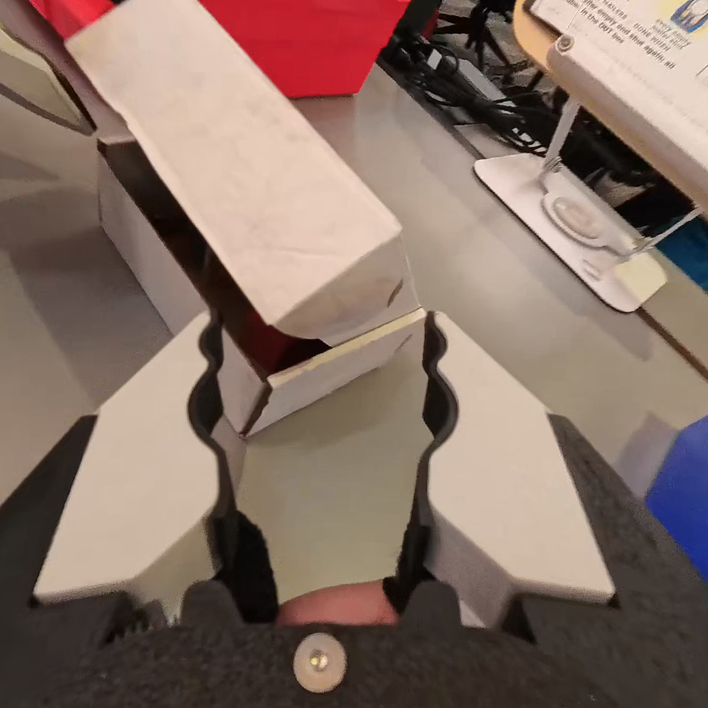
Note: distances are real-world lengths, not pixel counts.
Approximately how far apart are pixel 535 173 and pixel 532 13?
0.188 meters

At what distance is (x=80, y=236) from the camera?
23.5cm

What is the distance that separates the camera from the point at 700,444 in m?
0.317

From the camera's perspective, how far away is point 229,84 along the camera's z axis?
0.516ft

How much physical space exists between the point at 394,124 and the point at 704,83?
0.258 metres

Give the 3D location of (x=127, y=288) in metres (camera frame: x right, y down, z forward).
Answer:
(-0.122, -0.036, 0.230)

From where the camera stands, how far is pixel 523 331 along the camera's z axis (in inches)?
14.22

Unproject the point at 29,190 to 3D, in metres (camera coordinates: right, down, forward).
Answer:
(-0.183, -0.092, 0.238)

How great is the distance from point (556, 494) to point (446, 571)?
23 mm

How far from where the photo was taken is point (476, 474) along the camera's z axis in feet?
0.259

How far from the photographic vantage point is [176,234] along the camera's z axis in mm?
236

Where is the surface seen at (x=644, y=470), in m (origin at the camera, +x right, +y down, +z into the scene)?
(0.205, 0.082, 0.327)

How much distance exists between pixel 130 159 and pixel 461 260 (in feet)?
0.869

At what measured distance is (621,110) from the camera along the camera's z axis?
0.363 m

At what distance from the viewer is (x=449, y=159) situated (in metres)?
0.483

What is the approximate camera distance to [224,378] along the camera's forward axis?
194 millimetres
